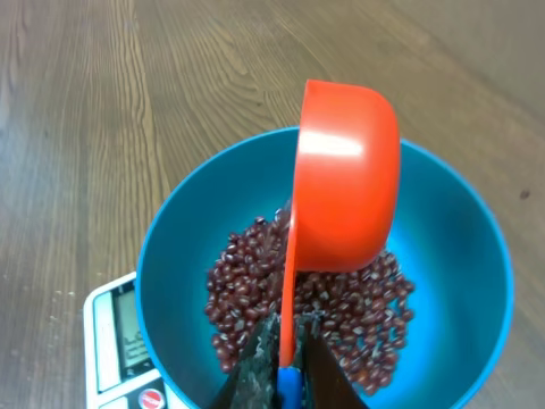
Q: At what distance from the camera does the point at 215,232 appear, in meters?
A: 0.234
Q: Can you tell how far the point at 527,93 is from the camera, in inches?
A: 14.4
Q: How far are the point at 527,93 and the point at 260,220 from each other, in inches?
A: 12.8
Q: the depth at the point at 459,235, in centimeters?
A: 18.2
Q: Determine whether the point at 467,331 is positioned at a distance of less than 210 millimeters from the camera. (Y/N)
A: Y
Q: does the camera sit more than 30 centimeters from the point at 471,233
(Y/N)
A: N
